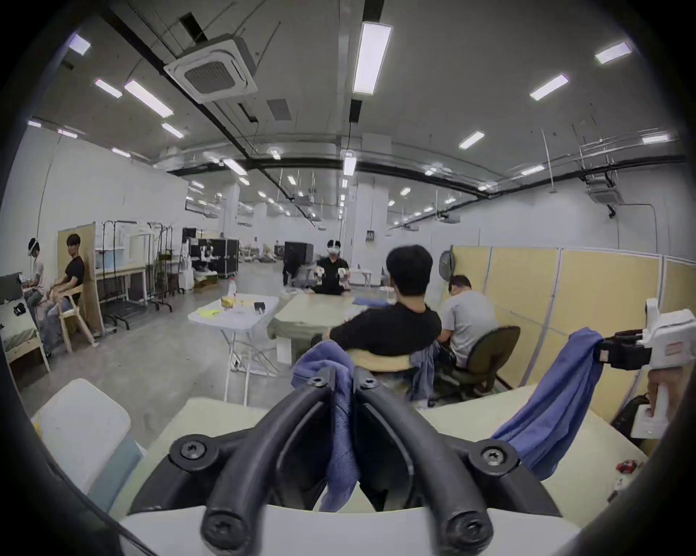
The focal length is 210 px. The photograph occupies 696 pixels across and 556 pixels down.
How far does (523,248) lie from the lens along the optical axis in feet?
4.995

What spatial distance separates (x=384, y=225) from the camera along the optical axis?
6.127 metres

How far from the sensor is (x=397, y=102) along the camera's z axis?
13.028 feet

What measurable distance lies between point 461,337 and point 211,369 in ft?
6.867

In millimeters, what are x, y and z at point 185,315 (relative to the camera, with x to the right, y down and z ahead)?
(-2556, 571, 2560)

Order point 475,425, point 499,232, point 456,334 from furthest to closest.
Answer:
1. point 499,232
2. point 456,334
3. point 475,425

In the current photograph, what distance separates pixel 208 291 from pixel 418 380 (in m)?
4.727

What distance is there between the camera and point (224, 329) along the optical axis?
968 millimetres

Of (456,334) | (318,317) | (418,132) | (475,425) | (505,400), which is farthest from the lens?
(418,132)

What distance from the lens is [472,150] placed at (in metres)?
5.327

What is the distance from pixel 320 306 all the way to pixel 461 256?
6.770 ft

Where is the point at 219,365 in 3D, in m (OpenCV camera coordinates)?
(-1.221, 0.823, 1.600)

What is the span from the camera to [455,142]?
5.195 meters

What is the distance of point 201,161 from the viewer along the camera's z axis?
4.931 metres

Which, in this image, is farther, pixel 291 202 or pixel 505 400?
pixel 291 202

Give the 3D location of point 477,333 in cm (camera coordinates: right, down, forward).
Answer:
(83.9, 35.5, 114.6)

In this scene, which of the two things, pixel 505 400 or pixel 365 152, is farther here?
pixel 365 152

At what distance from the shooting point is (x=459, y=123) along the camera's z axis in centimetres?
420.2

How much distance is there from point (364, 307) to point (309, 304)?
0.623 metres

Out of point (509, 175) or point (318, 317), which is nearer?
point (318, 317)

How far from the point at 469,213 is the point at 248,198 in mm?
8809

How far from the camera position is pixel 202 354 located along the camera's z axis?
5.618ft

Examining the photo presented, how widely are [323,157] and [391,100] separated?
2559 millimetres
